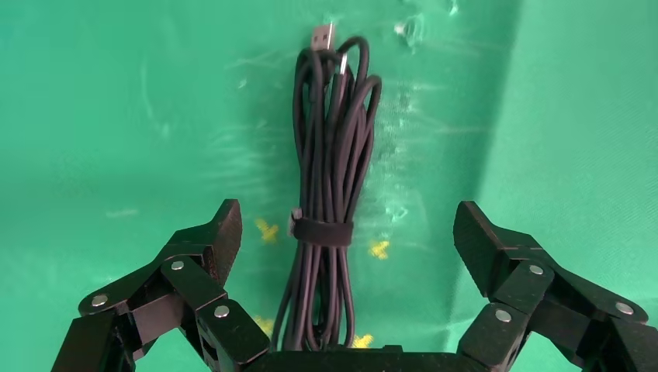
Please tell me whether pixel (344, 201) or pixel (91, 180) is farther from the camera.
pixel (91, 180)
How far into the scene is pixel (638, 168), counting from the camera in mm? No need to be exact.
172
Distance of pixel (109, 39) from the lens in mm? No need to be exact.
171
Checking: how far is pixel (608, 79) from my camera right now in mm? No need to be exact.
164
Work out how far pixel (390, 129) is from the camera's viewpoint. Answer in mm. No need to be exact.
174
